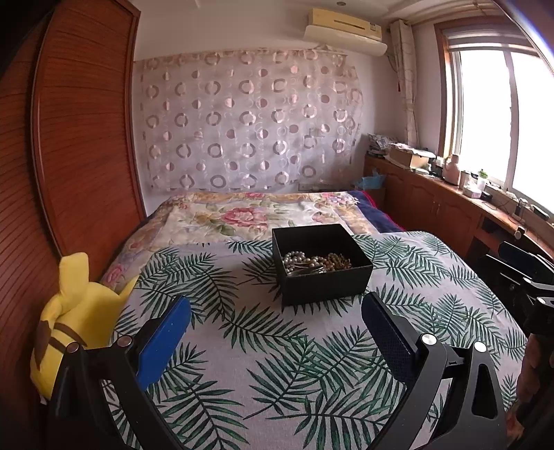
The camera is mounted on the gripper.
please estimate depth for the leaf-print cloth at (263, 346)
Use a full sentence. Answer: The distance from the camera to the leaf-print cloth at (263, 346) is 231mm.
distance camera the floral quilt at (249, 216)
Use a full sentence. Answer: The camera sees the floral quilt at (249, 216) at a depth of 1206mm.
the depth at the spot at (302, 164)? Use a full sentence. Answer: The distance from the camera to the spot at (302, 164) is 2103mm.
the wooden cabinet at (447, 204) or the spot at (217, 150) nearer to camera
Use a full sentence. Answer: Weighing the wooden cabinet at (447, 204) against the spot at (217, 150) for camera distance, the nearer is the wooden cabinet at (447, 204).
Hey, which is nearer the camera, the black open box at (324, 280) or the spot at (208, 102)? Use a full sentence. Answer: In the depth comparison of the black open box at (324, 280) and the spot at (208, 102), the closer one is the black open box at (324, 280).
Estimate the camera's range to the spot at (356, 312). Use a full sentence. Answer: The spot at (356, 312) lies at roughly 274mm from the camera.
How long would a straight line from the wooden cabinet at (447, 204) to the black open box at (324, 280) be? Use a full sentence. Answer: The estimated distance from the black open box at (324, 280) to the wooden cabinet at (447, 204) is 1434mm.
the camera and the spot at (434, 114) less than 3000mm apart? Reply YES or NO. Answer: YES
